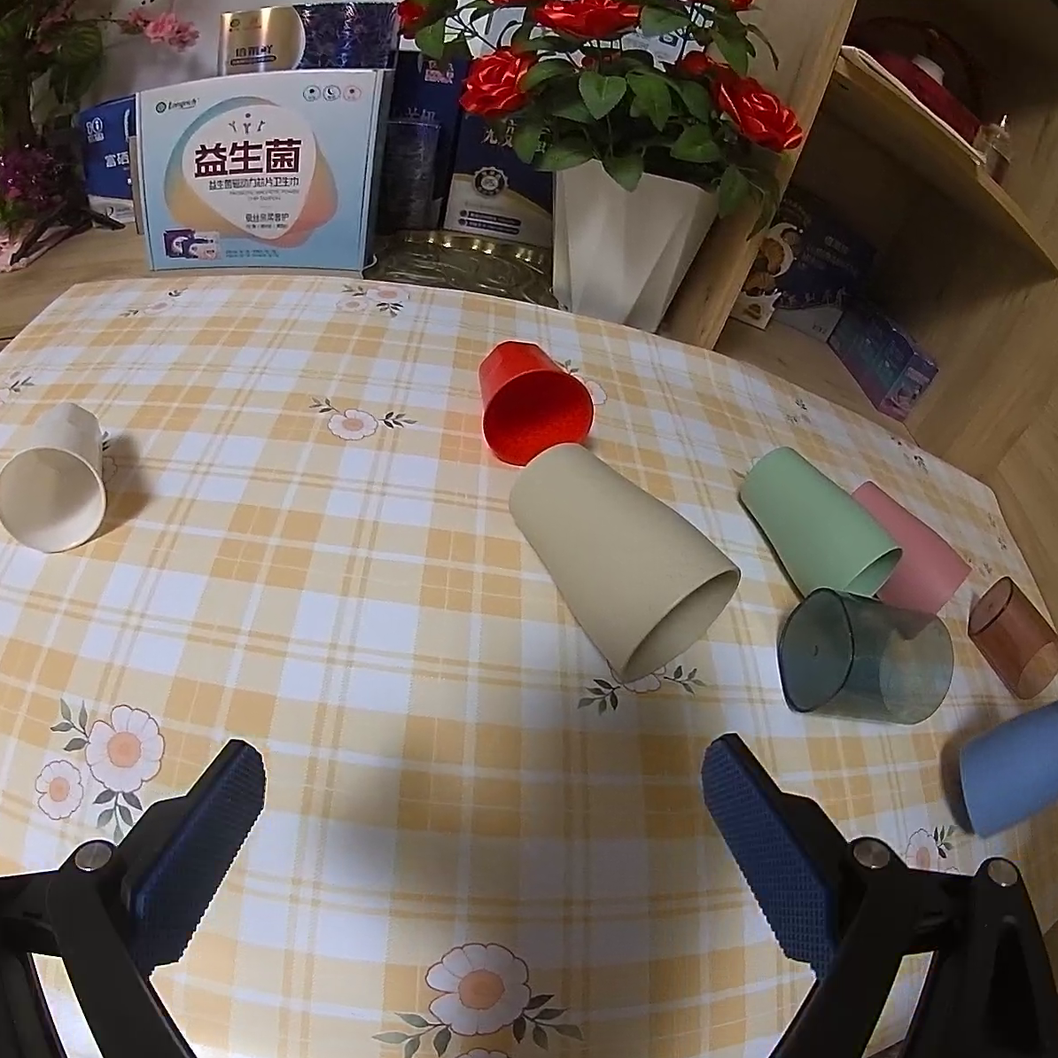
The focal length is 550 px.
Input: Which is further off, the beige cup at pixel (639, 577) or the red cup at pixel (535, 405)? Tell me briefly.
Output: The red cup lies farther out.
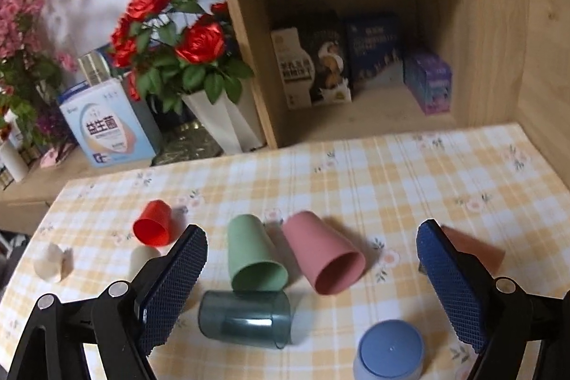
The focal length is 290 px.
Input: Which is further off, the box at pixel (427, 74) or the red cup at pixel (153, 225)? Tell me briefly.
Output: The box lies farther out.
